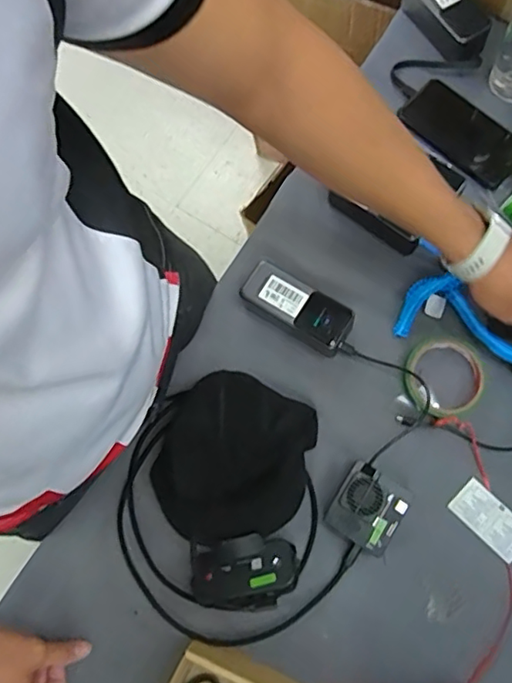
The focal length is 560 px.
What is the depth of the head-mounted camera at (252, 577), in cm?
58.4
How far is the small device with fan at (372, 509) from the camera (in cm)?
59.6
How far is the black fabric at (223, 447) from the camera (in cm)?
61.4
